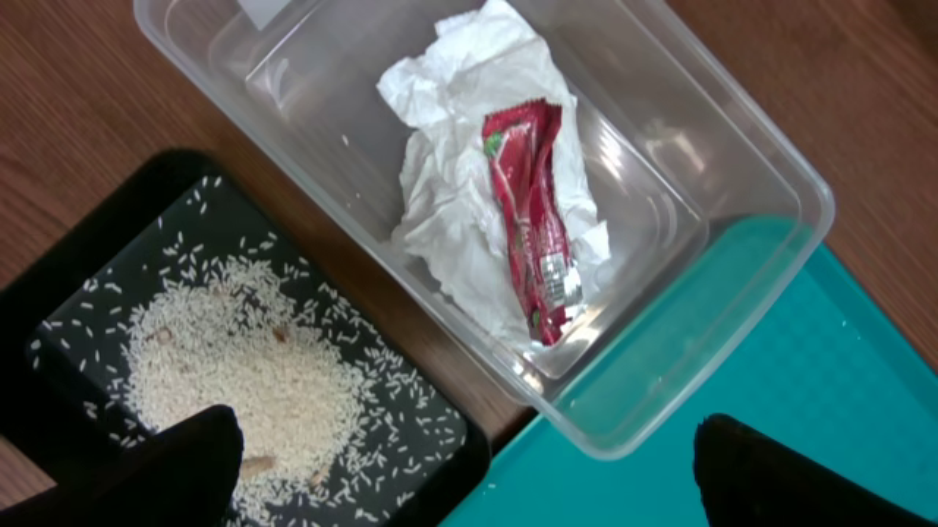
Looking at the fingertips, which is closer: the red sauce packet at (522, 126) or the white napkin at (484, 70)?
the red sauce packet

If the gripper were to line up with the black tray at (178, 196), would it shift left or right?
left

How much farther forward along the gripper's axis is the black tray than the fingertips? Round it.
0.22 metres

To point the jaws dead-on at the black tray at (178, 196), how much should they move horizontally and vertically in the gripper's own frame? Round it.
0.19 metres left, 0.02 metres down

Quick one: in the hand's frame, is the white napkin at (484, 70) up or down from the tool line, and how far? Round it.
0.05 metres up

